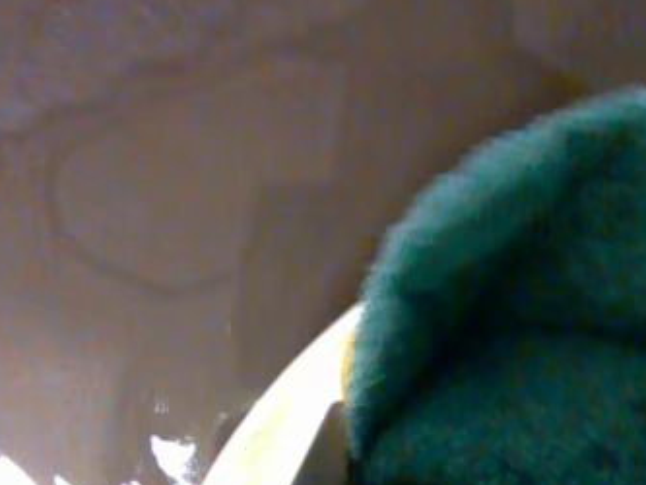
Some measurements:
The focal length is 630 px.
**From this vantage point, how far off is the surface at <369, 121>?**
10 centimeters

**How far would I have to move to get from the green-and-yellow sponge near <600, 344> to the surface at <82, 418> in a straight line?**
9 centimeters

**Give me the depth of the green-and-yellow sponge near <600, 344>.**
9 centimeters

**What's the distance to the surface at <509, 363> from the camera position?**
9 centimeters

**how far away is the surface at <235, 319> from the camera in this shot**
11 centimeters

